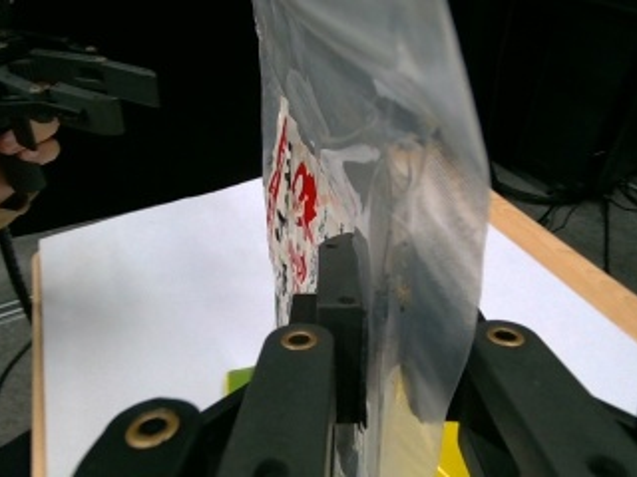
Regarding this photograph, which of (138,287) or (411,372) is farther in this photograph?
(138,287)

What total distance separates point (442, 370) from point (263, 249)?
0.453 metres

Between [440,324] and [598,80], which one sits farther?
[598,80]

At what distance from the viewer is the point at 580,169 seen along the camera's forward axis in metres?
1.510

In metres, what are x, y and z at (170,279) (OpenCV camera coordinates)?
(-0.163, 0.045, 0.485)

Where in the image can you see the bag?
(385,199)

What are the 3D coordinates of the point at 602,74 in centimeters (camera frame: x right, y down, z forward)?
(88.8, -51.4, 130.5)

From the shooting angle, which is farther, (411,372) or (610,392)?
(610,392)

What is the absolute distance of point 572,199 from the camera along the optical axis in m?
1.621

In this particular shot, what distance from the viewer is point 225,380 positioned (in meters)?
0.378

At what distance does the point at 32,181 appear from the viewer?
342 millimetres

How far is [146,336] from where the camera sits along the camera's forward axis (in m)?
0.427

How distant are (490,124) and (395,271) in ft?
5.501

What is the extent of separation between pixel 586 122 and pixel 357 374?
1.657 meters

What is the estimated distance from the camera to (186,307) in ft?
1.488

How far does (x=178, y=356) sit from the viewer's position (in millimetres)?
409

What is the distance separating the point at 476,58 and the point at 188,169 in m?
1.023

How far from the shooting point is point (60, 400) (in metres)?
0.382
